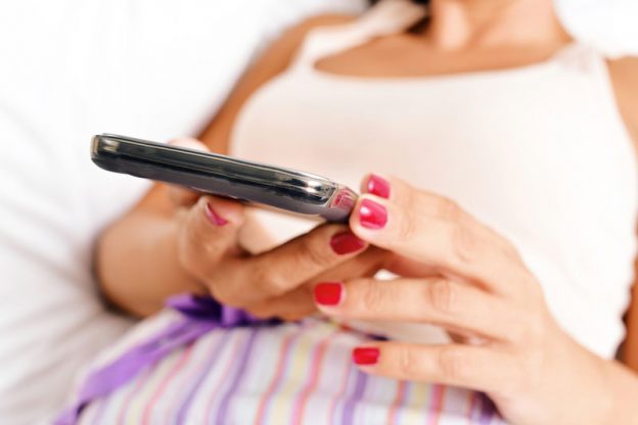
The true length of the smartphone @ (226, 177), not its pixel size, is 115mm.
In camera coordinates, the smartphone @ (226, 177) has a depth of 431mm.
